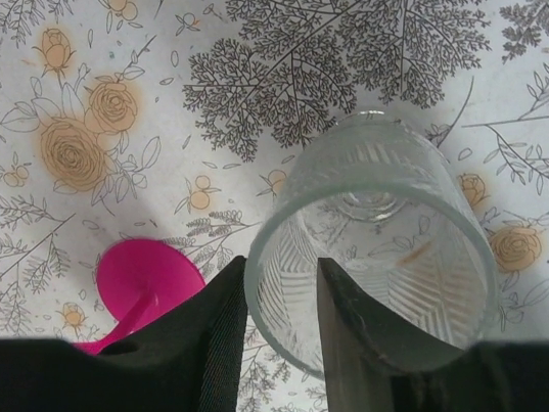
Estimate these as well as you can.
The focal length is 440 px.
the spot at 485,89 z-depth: 19.6 cm
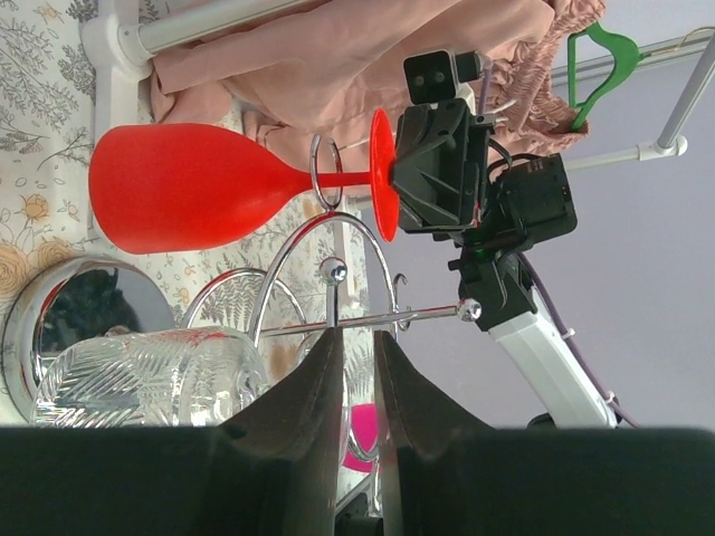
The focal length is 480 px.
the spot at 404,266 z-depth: 104.5 cm
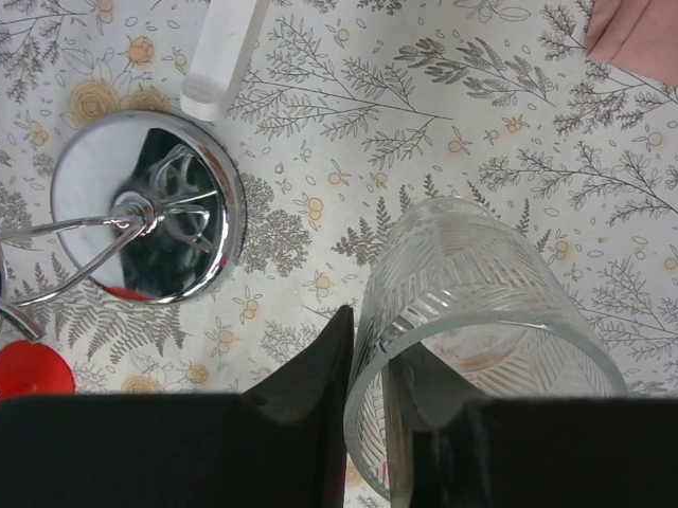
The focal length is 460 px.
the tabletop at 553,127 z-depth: 30.3 cm
